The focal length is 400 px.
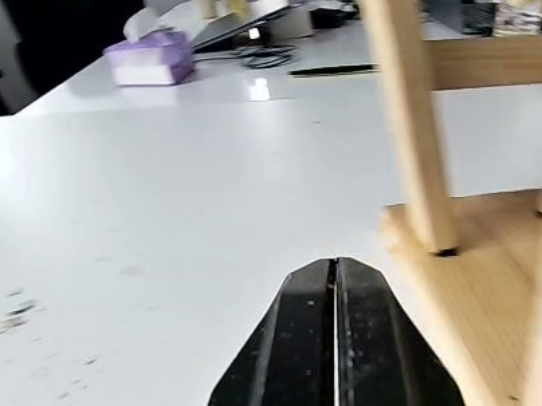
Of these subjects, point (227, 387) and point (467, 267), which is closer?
point (227, 387)

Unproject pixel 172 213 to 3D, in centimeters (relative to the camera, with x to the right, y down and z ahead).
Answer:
(-8.3, 1.0, 36.2)

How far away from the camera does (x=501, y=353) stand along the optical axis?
0.177 m

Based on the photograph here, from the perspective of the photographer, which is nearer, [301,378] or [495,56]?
[301,378]

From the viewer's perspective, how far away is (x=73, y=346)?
0.248m

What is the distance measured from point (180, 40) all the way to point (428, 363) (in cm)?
75.4

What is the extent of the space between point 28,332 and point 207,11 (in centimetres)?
117.0

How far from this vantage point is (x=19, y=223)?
0.376 m

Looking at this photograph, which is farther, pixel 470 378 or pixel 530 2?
pixel 530 2

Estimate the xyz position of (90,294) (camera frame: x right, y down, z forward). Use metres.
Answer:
(-0.120, 0.062, 0.286)

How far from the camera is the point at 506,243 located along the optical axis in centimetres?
24.4

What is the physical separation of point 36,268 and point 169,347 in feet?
0.463

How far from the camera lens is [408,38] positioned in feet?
0.654

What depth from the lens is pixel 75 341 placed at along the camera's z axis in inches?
9.87

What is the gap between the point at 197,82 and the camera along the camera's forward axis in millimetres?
718

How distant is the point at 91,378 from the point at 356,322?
0.677 feet

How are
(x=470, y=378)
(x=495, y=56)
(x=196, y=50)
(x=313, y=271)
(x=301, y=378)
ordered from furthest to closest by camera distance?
(x=196, y=50), (x=495, y=56), (x=470, y=378), (x=313, y=271), (x=301, y=378)

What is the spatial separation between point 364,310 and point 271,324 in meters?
0.017

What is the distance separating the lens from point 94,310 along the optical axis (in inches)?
10.68

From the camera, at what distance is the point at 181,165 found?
1.457 ft

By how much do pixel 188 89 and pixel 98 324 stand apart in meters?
0.493

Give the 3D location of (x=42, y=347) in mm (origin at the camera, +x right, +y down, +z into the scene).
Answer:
(-132, 85, 250)

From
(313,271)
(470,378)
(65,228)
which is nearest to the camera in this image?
(313,271)
